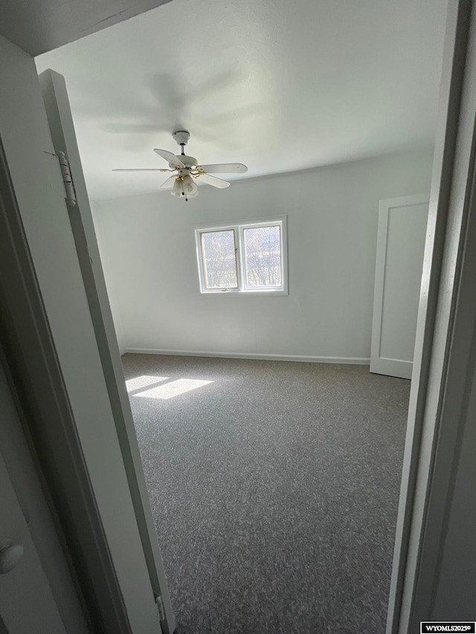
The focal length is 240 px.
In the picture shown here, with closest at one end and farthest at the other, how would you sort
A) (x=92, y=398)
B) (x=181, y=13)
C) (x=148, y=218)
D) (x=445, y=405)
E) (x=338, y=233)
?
(x=445, y=405), (x=92, y=398), (x=181, y=13), (x=338, y=233), (x=148, y=218)

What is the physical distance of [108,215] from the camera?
368 centimetres

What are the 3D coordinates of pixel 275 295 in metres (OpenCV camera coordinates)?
(0.52, -0.30, 3.25)

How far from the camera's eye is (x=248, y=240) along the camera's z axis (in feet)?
10.7

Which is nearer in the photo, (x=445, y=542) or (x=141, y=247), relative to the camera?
(x=445, y=542)

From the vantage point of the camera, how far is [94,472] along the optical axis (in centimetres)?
62

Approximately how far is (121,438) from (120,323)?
12.4ft

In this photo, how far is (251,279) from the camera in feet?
11.1

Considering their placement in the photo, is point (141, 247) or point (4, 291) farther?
point (141, 247)

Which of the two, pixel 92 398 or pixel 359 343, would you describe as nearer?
pixel 92 398

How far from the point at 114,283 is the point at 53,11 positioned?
3949mm

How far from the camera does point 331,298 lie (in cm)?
307

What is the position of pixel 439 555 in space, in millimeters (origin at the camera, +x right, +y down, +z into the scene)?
(498, 589, 585)

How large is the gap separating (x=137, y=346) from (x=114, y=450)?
376cm

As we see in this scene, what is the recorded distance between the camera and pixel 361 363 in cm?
314

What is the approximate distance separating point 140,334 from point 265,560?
3.57 m

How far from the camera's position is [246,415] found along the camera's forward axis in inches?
91.1

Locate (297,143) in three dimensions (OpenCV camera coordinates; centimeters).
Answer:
(53, -156, 213)

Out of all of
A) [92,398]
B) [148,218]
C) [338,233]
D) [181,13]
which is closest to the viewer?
[92,398]

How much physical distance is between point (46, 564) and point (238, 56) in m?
2.11

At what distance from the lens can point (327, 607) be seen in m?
1.01

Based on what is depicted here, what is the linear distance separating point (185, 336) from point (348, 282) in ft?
8.25

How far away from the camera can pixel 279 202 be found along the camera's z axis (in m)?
2.98
